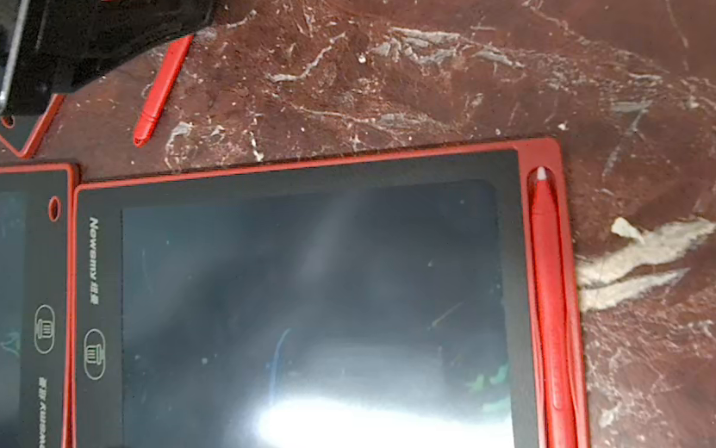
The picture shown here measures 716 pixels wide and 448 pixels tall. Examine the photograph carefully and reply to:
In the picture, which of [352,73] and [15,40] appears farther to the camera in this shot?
[352,73]

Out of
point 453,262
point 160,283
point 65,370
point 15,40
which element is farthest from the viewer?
point 65,370

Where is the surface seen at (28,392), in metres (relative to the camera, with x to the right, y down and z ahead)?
(-0.152, 0.071, 0.303)

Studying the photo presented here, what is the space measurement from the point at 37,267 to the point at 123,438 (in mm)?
87

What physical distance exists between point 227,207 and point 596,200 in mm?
149

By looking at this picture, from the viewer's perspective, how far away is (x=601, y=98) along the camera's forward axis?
0.193 metres

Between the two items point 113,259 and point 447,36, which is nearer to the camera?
point 447,36

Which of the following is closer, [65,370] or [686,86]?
[686,86]

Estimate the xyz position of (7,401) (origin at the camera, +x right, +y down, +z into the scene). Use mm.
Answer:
(-164, 76, 309)

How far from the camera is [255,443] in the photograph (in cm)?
25.1

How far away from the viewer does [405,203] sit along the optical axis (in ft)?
0.725

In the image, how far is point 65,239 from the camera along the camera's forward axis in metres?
0.293

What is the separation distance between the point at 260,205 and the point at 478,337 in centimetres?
10.2

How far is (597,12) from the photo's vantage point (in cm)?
19.2

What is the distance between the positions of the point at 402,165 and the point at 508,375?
8.0 centimetres

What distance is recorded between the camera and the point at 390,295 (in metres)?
0.225

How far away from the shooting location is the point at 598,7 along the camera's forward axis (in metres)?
0.192

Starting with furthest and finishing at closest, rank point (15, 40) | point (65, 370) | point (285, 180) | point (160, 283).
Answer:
1. point (65, 370)
2. point (160, 283)
3. point (285, 180)
4. point (15, 40)

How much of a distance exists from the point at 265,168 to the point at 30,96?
94 mm

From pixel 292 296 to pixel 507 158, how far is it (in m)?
0.100

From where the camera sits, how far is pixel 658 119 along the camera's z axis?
185 mm

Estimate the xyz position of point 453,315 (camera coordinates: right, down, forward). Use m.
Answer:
(0.036, 0.030, 0.215)

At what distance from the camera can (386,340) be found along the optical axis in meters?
0.226
